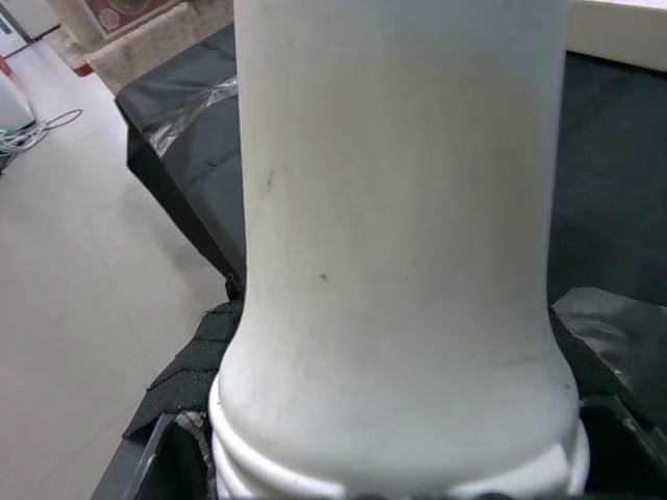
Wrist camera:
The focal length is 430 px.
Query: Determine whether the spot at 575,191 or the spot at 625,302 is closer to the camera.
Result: The spot at 625,302.
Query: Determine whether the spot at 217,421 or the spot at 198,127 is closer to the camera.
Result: The spot at 217,421.
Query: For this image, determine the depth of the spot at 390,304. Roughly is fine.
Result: 2 inches.
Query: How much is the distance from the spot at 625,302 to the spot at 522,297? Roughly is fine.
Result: 6 inches.
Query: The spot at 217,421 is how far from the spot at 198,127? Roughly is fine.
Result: 15 inches.
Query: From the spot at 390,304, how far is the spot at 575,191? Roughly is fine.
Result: 8 inches.
